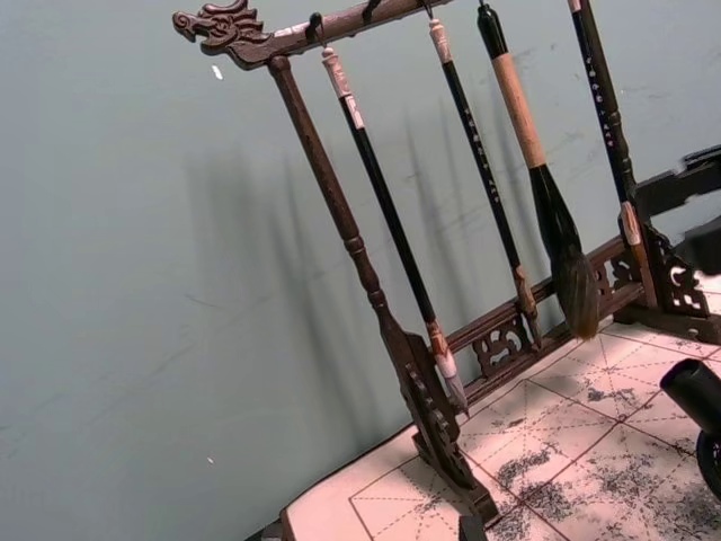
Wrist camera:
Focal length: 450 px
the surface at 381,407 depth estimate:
49.8 centimetres
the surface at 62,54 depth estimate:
35.9 centimetres
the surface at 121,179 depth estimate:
37.7 centimetres
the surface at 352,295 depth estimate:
46.9 centimetres
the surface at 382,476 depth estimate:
43.9 centimetres
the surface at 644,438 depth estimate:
35.2 centimetres
